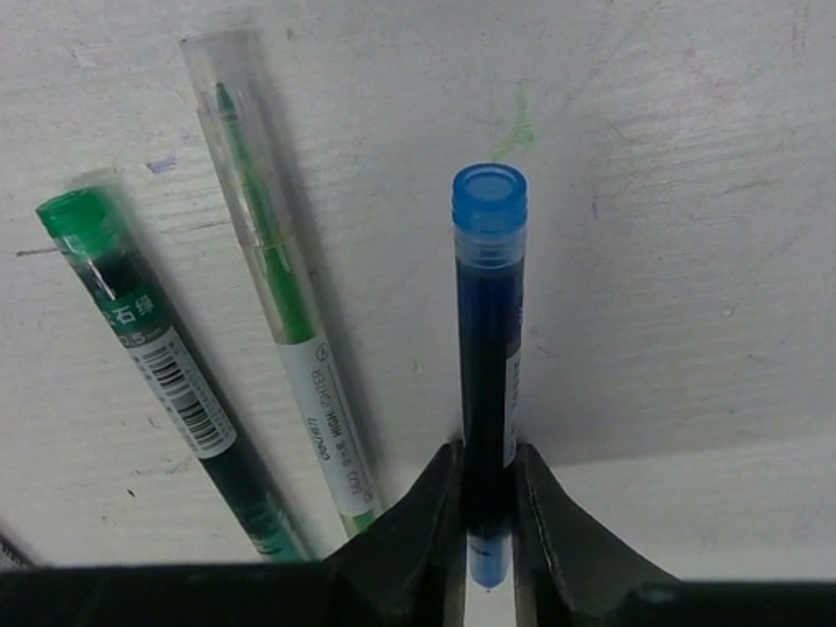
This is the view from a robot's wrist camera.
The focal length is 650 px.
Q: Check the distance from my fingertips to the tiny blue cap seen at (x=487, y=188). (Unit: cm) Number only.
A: 7.4
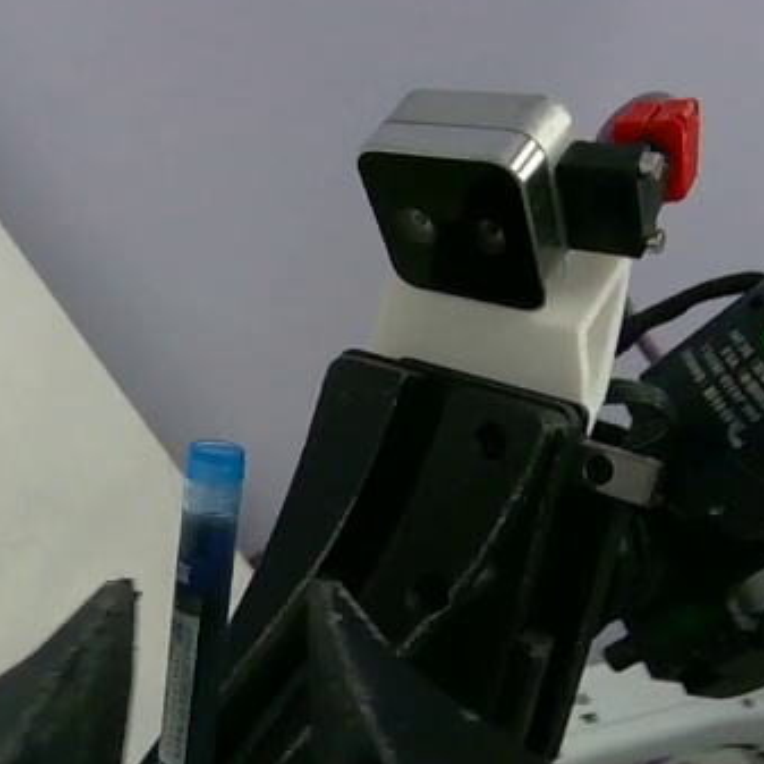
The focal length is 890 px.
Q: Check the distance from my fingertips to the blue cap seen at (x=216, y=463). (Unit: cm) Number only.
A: 2.3
